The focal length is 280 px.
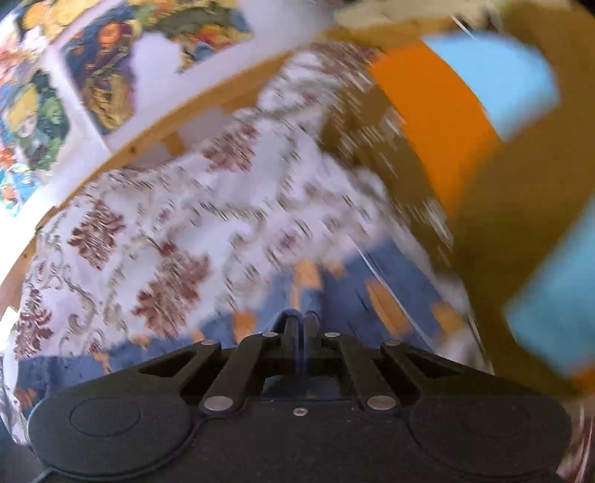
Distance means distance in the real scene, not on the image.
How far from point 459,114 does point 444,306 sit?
0.471 feet

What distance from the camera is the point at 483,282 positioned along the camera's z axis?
0.461 ft

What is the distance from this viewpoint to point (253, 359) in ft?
0.25

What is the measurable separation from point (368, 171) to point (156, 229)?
389 millimetres

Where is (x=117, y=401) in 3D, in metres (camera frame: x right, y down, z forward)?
(-0.043, 0.034, 0.048)

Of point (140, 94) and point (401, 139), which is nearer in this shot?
point (401, 139)

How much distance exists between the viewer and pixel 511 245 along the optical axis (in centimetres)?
10.4

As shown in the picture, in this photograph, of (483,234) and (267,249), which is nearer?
(483,234)

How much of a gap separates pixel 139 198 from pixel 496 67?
0.64 meters

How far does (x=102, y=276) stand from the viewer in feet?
1.56

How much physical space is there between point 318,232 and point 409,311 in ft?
0.51

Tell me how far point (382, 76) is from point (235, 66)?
0.59 m

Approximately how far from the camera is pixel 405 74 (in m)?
0.20

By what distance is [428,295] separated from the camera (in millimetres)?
211

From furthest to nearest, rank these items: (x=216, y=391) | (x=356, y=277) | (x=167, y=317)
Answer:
(x=167, y=317) → (x=356, y=277) → (x=216, y=391)

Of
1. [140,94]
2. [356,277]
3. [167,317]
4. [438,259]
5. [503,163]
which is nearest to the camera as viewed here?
[503,163]

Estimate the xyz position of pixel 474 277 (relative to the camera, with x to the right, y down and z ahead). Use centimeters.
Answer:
(11.0, 1.4, 15.2)

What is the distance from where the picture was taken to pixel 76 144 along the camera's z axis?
59.9 centimetres

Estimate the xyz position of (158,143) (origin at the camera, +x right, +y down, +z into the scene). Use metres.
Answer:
(-0.393, -0.310, 0.652)

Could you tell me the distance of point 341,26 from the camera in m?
0.56

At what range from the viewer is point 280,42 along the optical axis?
0.61 metres

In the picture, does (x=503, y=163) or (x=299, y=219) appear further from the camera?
(x=299, y=219)

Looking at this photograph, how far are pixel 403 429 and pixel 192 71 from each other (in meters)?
0.85
